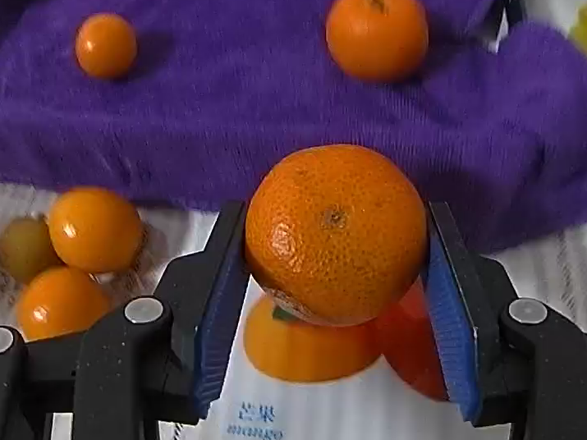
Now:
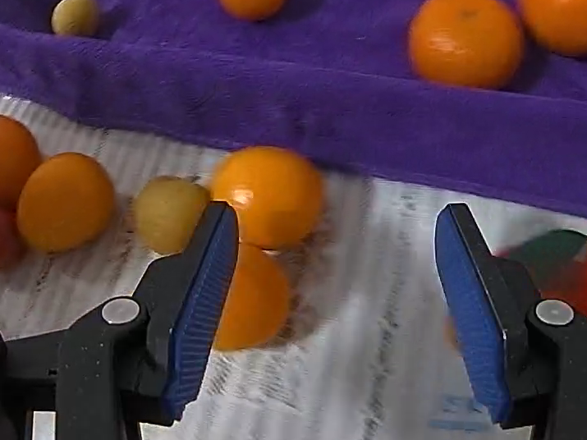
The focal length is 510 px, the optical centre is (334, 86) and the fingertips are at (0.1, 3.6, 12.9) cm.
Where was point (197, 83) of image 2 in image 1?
[45, 139]
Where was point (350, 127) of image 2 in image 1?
[163, 169]
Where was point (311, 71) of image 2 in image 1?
[135, 121]
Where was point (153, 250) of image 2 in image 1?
[19, 281]
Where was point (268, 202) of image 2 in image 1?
[90, 234]
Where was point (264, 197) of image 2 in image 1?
[87, 230]
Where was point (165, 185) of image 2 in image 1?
[19, 225]
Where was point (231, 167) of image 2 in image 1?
[61, 207]
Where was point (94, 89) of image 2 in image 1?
out of view
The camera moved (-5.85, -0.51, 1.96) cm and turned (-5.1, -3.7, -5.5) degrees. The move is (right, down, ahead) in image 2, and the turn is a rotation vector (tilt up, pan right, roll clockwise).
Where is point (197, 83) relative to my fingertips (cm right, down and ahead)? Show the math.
Same point in image 1: (45, 139)
Lens distortion: too large to triangulate
Depth ≈ 16.7 cm
Right of the camera = (x − centre x) × depth ÷ focal length = (197 − 334) × 16.7 ÷ 510 = -4.5 cm
Down from the camera = (y − centre y) × depth ÷ focal length = (83 − 86) × 16.7 ÷ 510 = -0.1 cm
Offset = (right, down, depth) − fingertips = (-4.5, -0.1, 16.7) − (0.1, 3.6, 12.9) = (-4.6, -3.7, 3.8) cm
Between the fingers? no
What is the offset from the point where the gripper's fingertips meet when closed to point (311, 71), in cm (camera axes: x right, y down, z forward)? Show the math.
Same point in image 1: (135, 121)
Lens distortion: too large to triangulate
Depth ≈ 15.6 cm
Right of the camera = (x − centre x) × depth ÷ focal length = (311 − 334) × 15.6 ÷ 510 = -0.7 cm
Down from the camera = (y − centre y) × depth ÷ focal length = (71 − 86) × 15.6 ÷ 510 = -0.5 cm
Offset = (right, down, depth) − fingertips = (-0.7, -0.5, 15.6) − (0.1, 3.6, 12.9) = (-0.8, -4.1, 2.7) cm
Between the fingers? no
